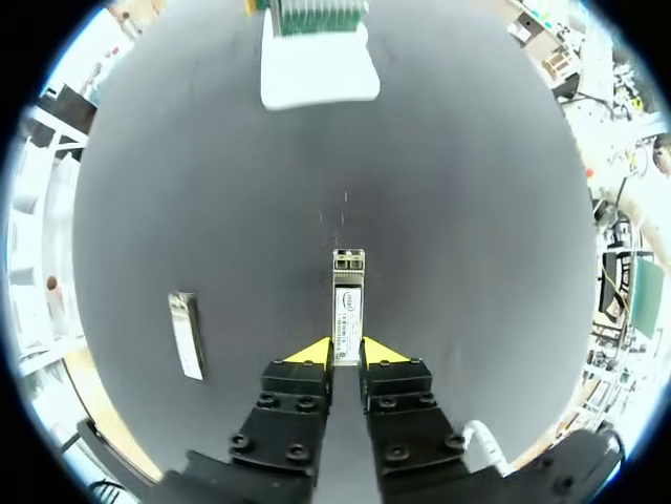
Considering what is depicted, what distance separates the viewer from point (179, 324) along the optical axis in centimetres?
10.2

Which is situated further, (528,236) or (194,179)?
(528,236)

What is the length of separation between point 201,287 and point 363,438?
15.6 centimetres

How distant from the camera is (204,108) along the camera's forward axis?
4.28 inches

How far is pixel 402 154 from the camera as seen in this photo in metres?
0.126

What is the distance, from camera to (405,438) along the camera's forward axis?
51 millimetres

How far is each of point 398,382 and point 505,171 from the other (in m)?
0.175

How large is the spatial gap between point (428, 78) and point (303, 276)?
18.3cm

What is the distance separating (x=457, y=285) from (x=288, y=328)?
0.358 feet

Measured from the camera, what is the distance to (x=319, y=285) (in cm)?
12.1

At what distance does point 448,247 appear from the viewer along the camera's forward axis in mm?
130

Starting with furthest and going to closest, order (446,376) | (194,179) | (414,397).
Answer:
(446,376)
(194,179)
(414,397)

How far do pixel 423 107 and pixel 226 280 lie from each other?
17.6 cm

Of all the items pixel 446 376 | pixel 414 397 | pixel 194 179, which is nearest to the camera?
pixel 414 397

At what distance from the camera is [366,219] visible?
124mm

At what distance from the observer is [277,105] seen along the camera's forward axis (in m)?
0.114

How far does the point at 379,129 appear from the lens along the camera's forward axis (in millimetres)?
124

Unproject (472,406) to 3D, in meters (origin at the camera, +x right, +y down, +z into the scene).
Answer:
(0.110, 0.131, 0.135)

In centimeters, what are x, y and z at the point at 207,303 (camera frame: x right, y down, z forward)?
(-8.4, 2.9, 11.3)

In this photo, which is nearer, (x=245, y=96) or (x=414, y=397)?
(x=414, y=397)

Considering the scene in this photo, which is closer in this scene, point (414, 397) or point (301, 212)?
point (414, 397)

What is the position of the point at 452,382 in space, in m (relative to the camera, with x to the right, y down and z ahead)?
(0.080, 0.095, 0.132)

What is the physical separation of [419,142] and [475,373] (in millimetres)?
177
